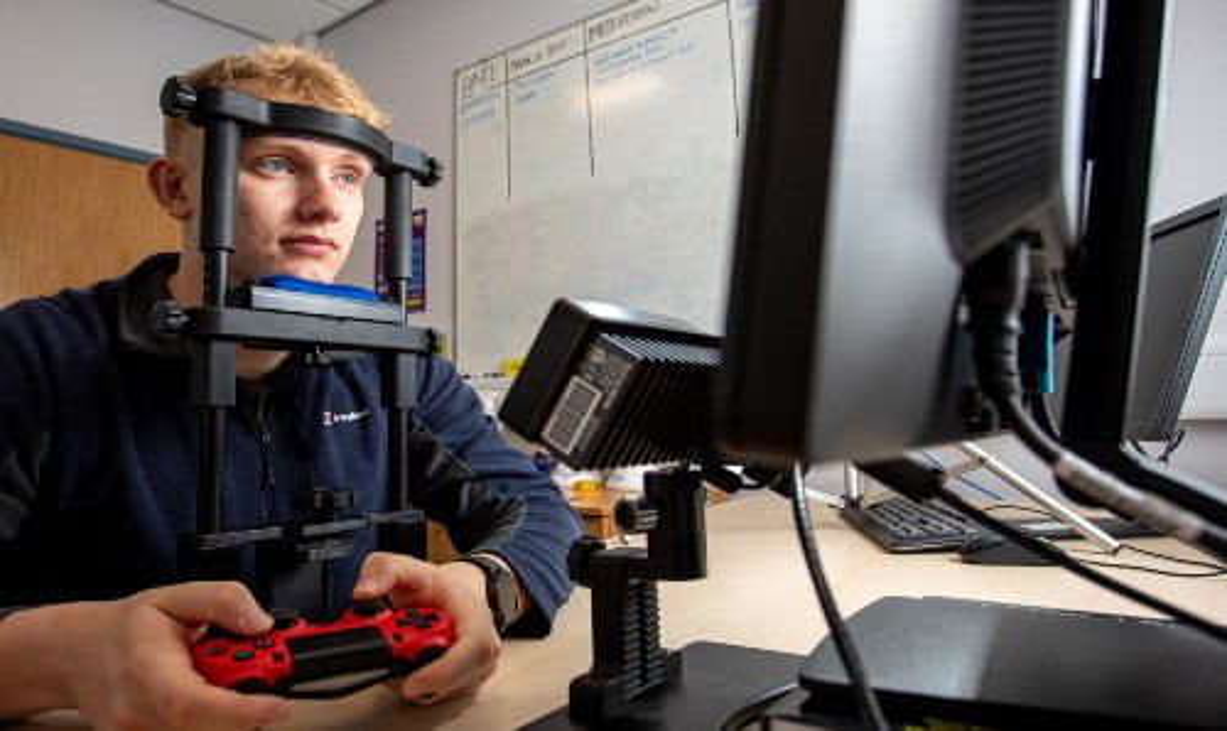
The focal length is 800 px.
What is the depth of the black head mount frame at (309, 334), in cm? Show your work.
Edge pixels: (282, 102), (266, 603)
True size ≈ 36.3 cm
Size in the image = √((282 − 266)² + (603 − 102)²) = 501 px
Distance from the camera = focal length × true size / size in the image = 800 × 36.3 / 501 = 58.0 cm
